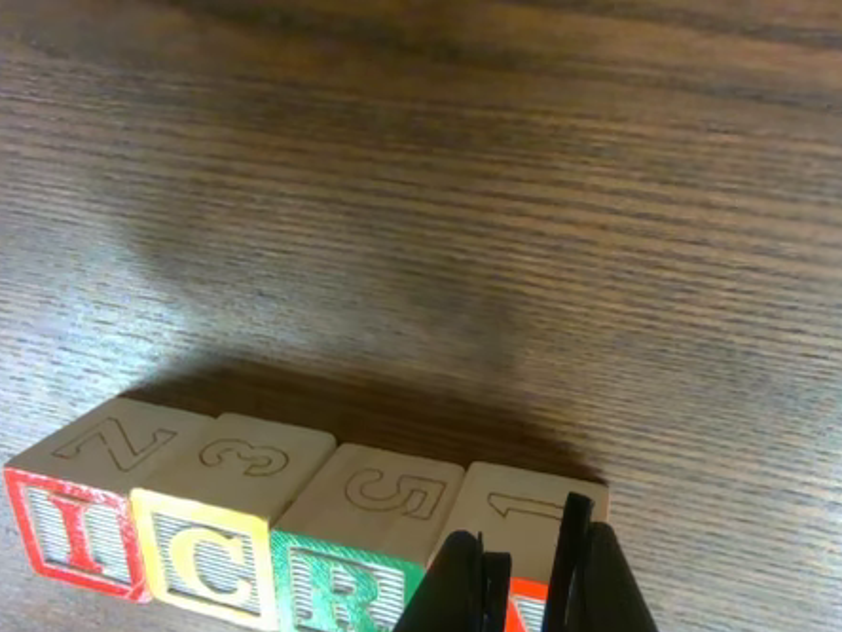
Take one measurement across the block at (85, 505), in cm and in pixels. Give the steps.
Physical size: about 4.0 cm
Endpoints: (60, 578), (122, 399)
Size in pixels = sqrt((122 - 60)^2 + (578 - 399)^2) = 189 px
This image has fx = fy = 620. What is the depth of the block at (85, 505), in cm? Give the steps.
Depth = focal length * physical size / size in pixels = 620 * 4.0 / 189 = 13.1 cm
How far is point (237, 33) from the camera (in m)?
0.110
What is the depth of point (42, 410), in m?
0.159
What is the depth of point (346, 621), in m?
0.117
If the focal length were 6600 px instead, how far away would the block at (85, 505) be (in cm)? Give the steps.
Depth = focal length * physical size / size in pixels = 6600 * 4.0 / 189 = 139.7 cm
